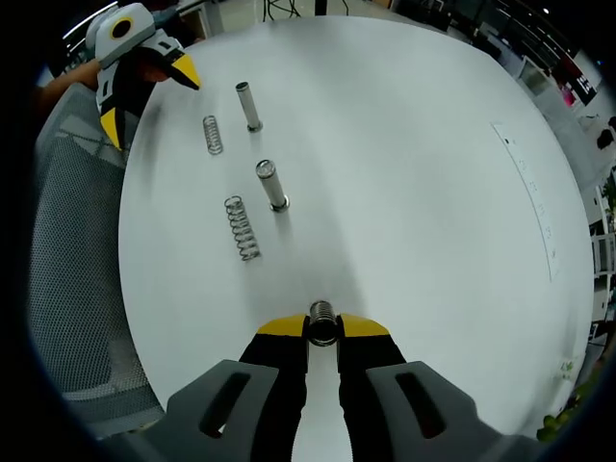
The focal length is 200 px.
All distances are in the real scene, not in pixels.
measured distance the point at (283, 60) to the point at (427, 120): 22.7 cm.
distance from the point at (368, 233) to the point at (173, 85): 39.8 cm.
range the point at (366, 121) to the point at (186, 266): 22.6 cm.
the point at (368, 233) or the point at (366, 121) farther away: The point at (366, 121).
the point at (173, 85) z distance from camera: 22.7 cm.
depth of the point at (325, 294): 14.6 cm.
